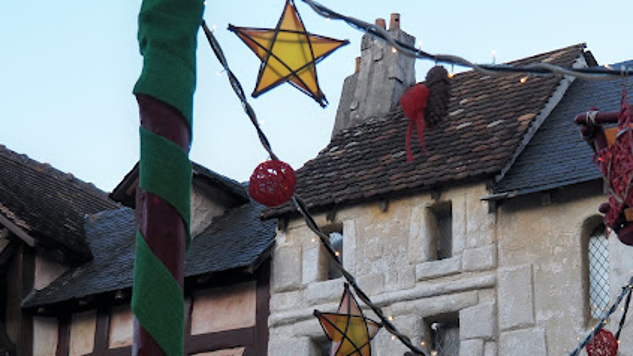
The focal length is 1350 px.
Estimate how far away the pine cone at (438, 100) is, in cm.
596.5
